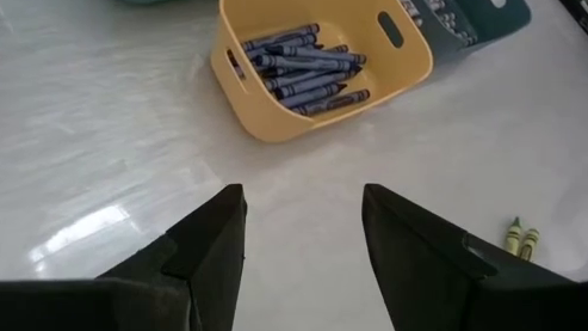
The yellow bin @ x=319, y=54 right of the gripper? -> Yes
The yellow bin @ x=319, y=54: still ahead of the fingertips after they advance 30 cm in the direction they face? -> No
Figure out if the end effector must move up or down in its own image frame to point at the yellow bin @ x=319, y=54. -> Up
